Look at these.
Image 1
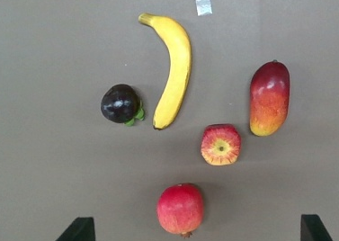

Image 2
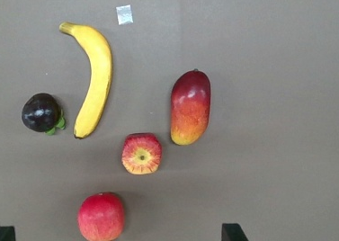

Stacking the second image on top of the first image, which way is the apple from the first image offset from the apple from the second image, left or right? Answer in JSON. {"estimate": "right"}
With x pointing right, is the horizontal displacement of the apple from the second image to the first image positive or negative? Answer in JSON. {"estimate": "positive"}
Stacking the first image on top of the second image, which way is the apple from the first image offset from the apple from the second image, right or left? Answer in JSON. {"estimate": "right"}
